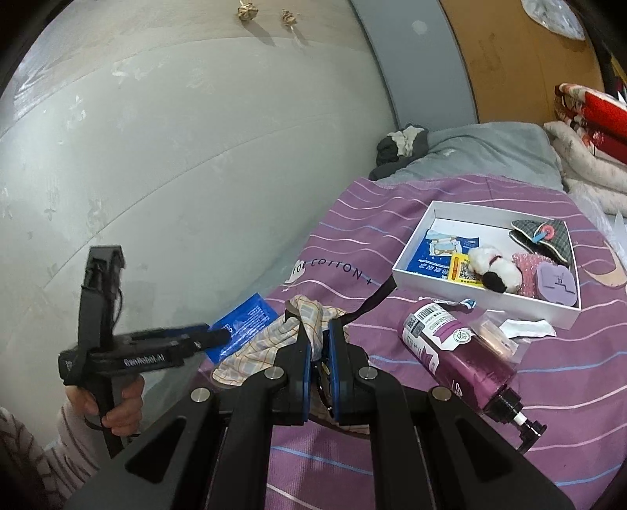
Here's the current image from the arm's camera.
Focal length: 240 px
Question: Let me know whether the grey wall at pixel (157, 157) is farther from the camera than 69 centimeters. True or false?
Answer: false

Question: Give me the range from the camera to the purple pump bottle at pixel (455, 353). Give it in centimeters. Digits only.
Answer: 17.2

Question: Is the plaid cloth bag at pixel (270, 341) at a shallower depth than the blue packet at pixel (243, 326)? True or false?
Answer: true

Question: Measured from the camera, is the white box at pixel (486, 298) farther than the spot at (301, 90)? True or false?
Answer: false

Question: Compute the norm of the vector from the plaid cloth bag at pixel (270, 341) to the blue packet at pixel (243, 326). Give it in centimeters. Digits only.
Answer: 14.3

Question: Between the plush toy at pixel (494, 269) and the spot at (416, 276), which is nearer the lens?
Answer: plush toy at pixel (494, 269)

